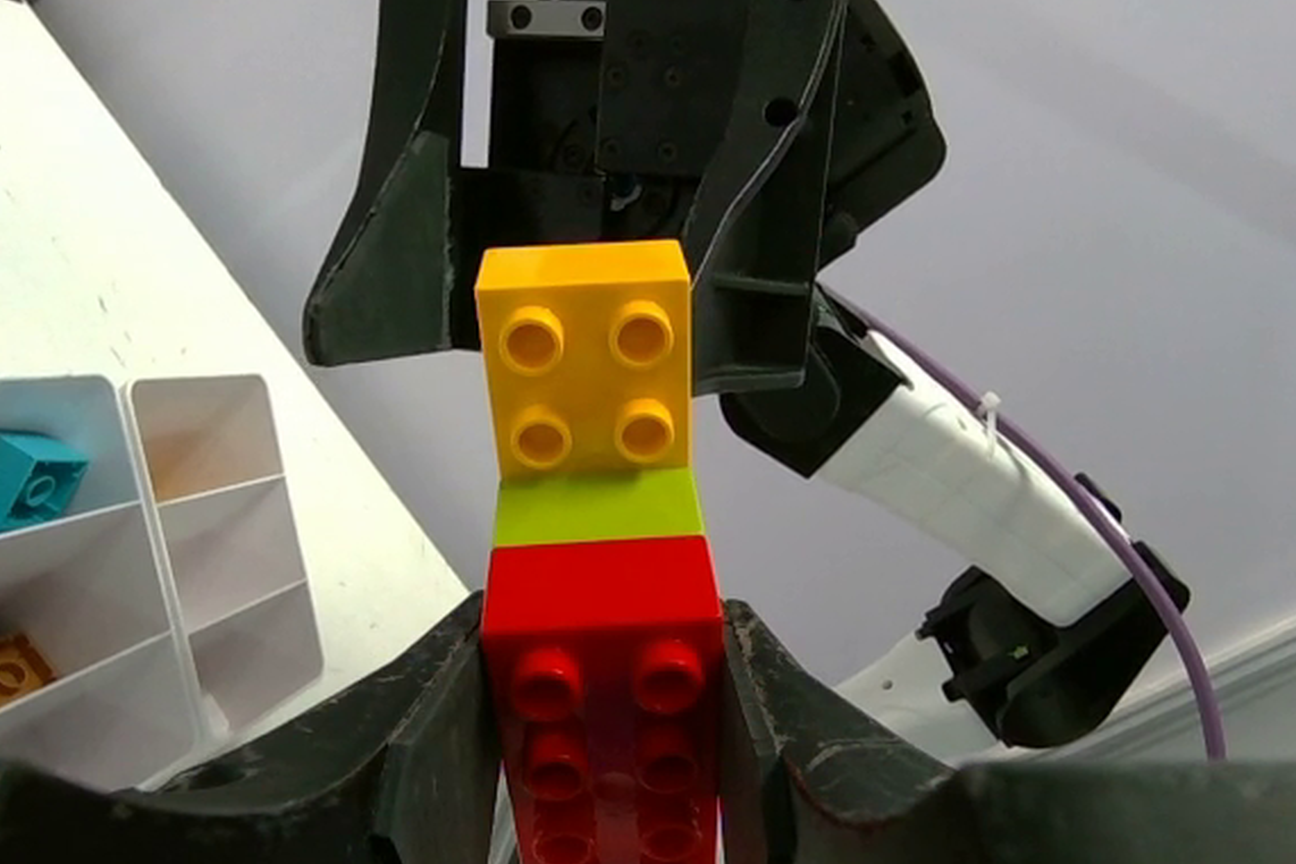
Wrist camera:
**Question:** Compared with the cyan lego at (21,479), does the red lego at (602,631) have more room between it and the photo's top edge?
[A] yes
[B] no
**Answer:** A

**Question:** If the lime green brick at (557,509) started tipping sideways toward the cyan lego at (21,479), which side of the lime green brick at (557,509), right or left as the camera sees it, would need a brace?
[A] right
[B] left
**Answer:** B

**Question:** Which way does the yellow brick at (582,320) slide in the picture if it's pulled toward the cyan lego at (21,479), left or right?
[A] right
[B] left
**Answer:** B

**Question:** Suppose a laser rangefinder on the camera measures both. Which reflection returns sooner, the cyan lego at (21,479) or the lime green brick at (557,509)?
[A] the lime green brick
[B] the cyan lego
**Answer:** A

